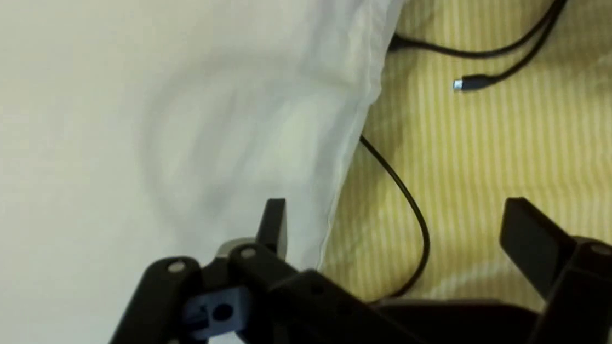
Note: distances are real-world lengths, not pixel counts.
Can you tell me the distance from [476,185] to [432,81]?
0.326ft

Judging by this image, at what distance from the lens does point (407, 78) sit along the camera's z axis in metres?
0.362

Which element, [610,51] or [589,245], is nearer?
[589,245]

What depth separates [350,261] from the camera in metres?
0.360

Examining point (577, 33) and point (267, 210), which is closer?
point (267, 210)

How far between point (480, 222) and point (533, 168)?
0.064 meters

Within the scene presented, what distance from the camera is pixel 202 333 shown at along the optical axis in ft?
0.376

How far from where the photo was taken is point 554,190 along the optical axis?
32.1cm

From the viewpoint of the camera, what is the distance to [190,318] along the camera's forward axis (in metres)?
0.110

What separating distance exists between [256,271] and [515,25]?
33.7cm

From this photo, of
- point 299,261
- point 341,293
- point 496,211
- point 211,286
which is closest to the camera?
point 341,293

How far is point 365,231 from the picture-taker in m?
0.356

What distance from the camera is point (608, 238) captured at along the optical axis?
304 millimetres

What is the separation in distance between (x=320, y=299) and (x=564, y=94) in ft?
1.092

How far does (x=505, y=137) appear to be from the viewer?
33.4cm

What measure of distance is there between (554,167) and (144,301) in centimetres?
33.5

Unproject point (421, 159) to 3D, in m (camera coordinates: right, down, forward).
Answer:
(0.102, -0.011, 0.351)

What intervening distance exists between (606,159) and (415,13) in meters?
0.200

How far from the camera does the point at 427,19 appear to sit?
1.171 ft

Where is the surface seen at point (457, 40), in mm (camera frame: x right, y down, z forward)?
(133, -115, 347)

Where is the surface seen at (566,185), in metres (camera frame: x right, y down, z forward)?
(0.212, 0.011, 0.320)

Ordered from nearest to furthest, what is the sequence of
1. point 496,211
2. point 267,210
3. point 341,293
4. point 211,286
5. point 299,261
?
1. point 341,293
2. point 211,286
3. point 267,210
4. point 299,261
5. point 496,211

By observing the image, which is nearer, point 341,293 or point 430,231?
point 341,293
